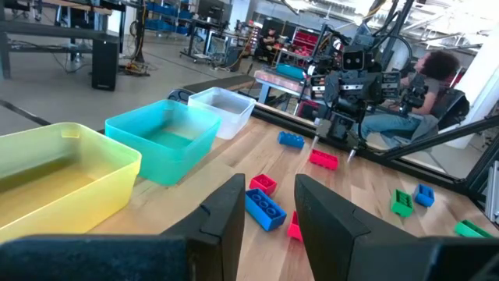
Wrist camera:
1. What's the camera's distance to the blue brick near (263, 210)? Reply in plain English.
Approximately 340 millimetres.
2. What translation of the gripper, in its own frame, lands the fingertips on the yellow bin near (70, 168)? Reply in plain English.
Shift 252 millimetres left, 91 millimetres down and 205 millimetres forward.
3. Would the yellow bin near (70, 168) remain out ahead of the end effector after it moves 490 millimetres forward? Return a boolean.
False
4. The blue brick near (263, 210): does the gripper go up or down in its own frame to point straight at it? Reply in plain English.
In the gripper's own frame, pointing straight at the blue brick near (263, 210) requires the gripper to move down.
